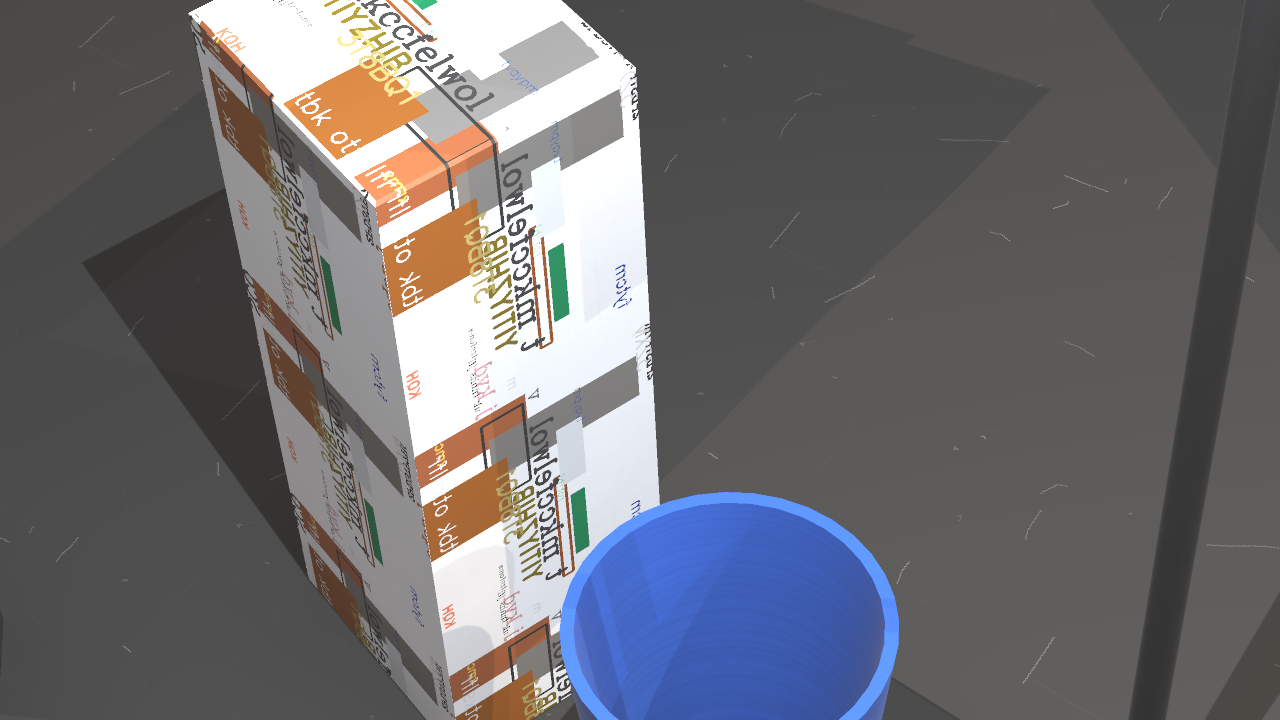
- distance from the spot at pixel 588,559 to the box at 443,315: 64 mm
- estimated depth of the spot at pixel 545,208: 600 mm
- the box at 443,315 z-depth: 601 mm
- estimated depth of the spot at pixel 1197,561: 751 mm
